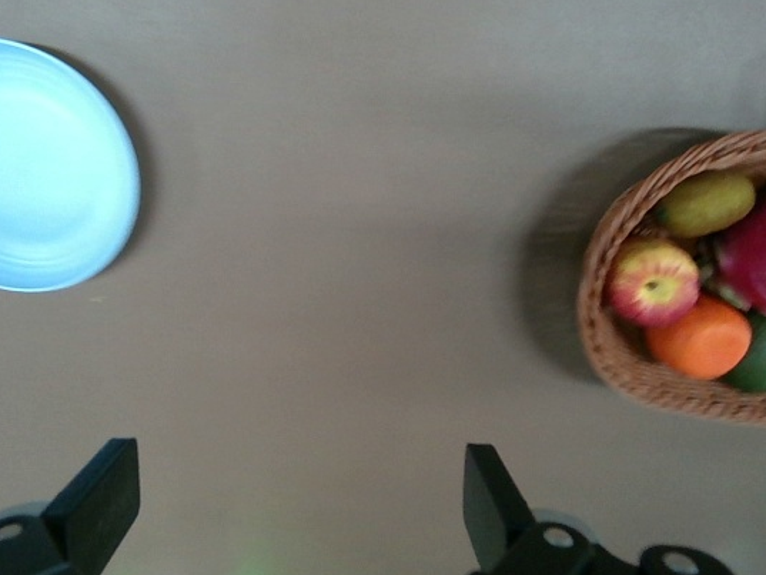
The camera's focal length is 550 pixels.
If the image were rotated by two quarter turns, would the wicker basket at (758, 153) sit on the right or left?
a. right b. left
b.
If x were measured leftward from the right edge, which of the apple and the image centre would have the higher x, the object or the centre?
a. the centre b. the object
a.
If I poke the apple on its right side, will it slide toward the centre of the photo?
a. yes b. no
a.
